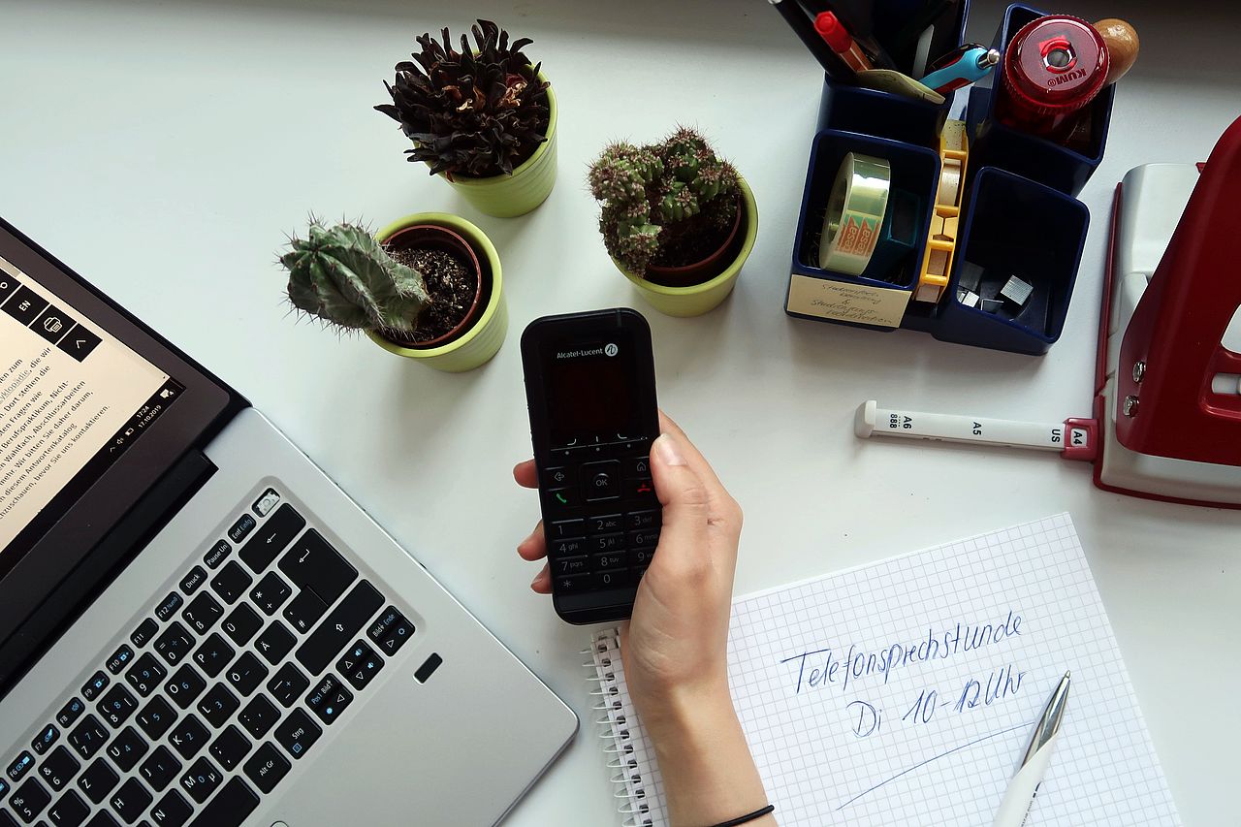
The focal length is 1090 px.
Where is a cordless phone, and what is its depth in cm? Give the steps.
Position in the image: (593, 455)
Endpoints: (586, 313), (601, 621)
Size in the image = √((601 - 586)² + (621 - 313)²) = 308 px
Actual size ≈ 13.0 cm
Distance from the camera = focal length · actual size / size in the image = 1090 · 13.0 / 308 = 46.0 cm
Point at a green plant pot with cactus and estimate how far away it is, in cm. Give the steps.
Position in the image: (404, 287)
Endpoints: (280, 257), (506, 312)
Size in the image = √((506 - 280)² + (312 - 257)²) = 233 px
Actual size ≈ 10.1 cm
Distance from the camera = focal length · actual size / size in the image = 1090 · 10.1 / 233 = 47.2 cm
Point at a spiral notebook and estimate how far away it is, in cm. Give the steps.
Position in the image: (921, 693)
Endpoints: (598, 708), (1129, 683)
Size in the image = √((1129 - 598)² + (708 - 683)²) = 532 px
Actual size ≈ 23.2 cm
Distance from the camera = focal length · actual size / size in the image = 1090 · 23.2 / 532 = 47.5 cm
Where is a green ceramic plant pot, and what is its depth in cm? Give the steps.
Position in the image: (484, 322)
Endpoints: (452, 215), (464, 370)
Size in the image = √((464 - 452)² + (370 - 215)²) = 155 px
Actual size ≈ 6.9 cm
Distance from the camera = focal length · actual size / size in the image = 1090 · 6.9 / 155 = 48.5 cm
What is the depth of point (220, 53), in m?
0.551
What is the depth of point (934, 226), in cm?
46.4
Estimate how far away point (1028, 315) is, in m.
0.499
